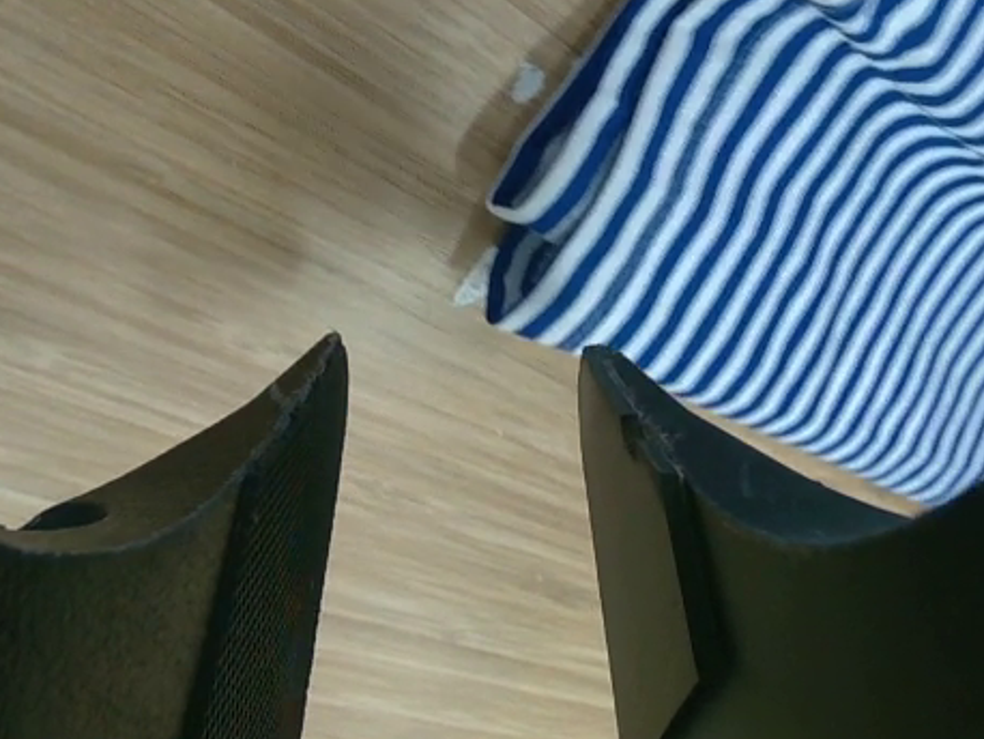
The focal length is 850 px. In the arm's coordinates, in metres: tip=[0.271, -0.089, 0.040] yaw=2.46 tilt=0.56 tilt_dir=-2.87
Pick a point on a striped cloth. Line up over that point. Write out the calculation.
Striped cloth: pixel (845, 179)
Spot straight below the gripper: (421, 293)
Gap right in the image ≈ 0.100 m
Gap up in the image ≈ 0.015 m
Image right, in the arm's axes = (cos(yaw), sin(yaw)) = (cos(2.46), sin(2.46)) = (-0.777, 0.630)
Image up, in the arm's axes = (-sin(yaw), cos(yaw)) = (-0.630, -0.777)
Move = gap right * image right + gap up * image up = 0.100 * (-0.777, 0.630) + 0.015 * (-0.630, -0.777) = (-0.087, 0.051) m
New position = tip + move = (0.271, -0.089) + (-0.087, 0.051) = (0.184, -0.038) m
Distance to move = sqrt((-0.087)^2 + 0.051^2) = 0.101 m
Lined up before moving (within 0.02 m)? 0.101 >= 0.02, so no
